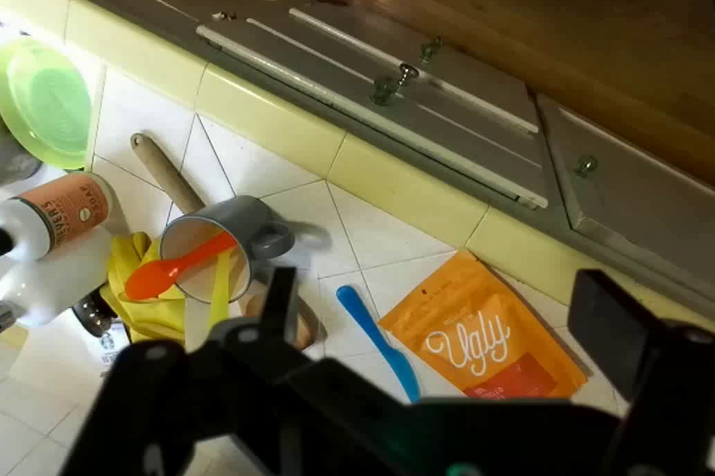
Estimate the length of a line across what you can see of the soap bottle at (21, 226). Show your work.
Actual size ≈ 6.7 cm
Endpoints: (8, 199), (38, 258)
Apparent size = sqrt((38 - 8)^2 + (258 - 199)^2) = 66 px
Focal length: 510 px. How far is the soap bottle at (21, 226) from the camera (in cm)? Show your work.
Depth = focal length * actual size / apparent size = 510 * 6.7 / 66 = 51.8 cm
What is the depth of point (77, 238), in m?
0.586
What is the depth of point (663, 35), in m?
1.154
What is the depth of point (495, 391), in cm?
51.6
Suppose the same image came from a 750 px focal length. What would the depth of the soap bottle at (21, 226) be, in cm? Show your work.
Depth = focal length * actual size / apparent size = 750 * 6.7 / 66 = 76.1 cm
